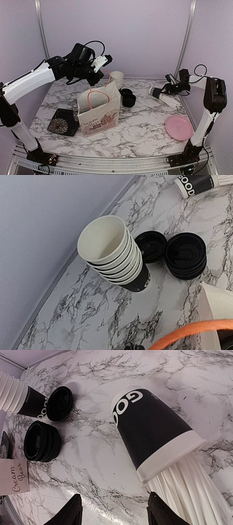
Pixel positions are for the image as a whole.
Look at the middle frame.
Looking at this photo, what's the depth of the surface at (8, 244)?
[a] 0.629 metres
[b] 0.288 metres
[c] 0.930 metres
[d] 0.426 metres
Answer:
[d] 0.426 metres
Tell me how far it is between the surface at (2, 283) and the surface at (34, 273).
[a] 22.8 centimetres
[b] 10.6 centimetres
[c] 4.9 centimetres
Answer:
[b] 10.6 centimetres
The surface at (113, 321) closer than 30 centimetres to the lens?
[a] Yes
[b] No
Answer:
[b] No
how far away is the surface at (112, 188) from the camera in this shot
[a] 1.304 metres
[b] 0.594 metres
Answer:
[b] 0.594 metres
